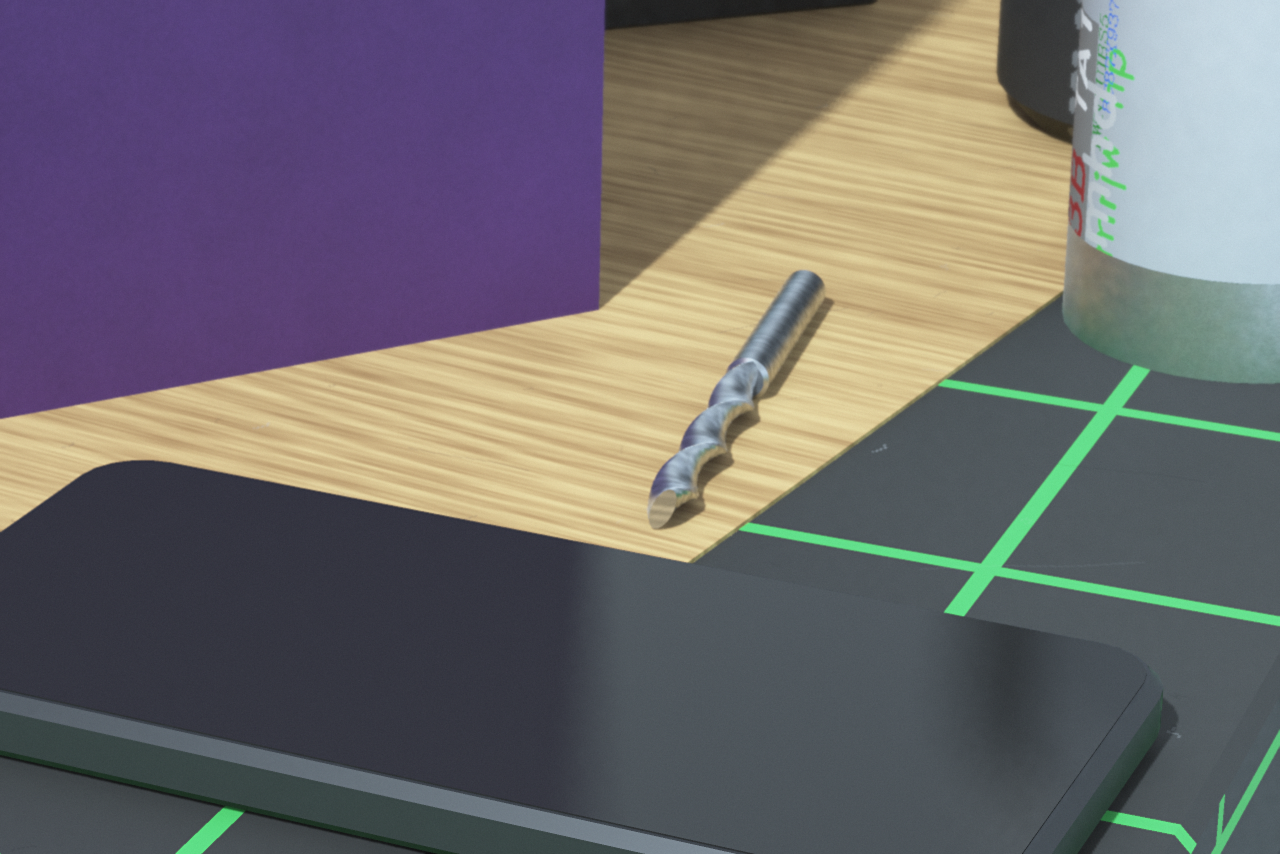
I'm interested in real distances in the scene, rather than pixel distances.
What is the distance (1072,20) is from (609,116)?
0.079 m

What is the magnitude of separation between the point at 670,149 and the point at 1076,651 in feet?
0.681

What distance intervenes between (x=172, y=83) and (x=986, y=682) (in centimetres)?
15.1

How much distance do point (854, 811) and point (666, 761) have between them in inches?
0.90

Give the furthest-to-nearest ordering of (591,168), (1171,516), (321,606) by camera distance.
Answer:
1. (591,168)
2. (1171,516)
3. (321,606)

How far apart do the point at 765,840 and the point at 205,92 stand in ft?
0.546

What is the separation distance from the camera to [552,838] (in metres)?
0.438

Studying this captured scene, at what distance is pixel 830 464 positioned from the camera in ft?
1.804

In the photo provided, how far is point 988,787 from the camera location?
446 mm

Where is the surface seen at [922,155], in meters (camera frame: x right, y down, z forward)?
(0.046, -0.044, 0.667)

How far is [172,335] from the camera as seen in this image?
56.5cm

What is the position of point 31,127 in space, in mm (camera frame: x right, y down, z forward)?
(-80, -40, 544)

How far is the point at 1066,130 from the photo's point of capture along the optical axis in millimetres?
668

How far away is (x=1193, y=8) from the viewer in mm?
562

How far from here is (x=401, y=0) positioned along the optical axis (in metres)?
0.565

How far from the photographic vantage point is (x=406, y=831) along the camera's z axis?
1.460ft

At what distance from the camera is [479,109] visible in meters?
0.577

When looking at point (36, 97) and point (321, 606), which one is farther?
point (36, 97)

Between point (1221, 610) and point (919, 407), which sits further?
point (919, 407)

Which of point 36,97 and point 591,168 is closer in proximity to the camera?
point 36,97

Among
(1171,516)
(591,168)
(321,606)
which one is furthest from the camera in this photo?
(591,168)

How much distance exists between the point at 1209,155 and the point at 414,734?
0.170 metres

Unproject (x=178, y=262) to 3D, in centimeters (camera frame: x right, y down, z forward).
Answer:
(-6.3, -2.2, 56.2)
